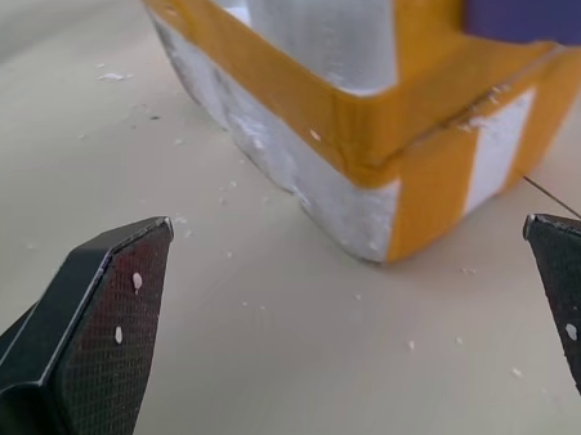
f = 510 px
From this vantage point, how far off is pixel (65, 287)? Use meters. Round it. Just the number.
0.07
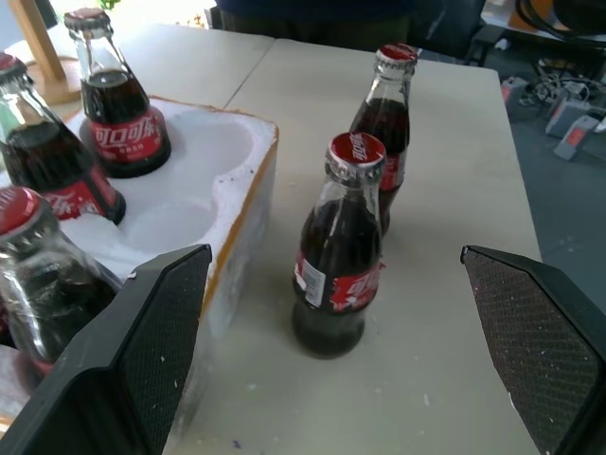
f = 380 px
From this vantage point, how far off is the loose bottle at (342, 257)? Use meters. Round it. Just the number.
0.21
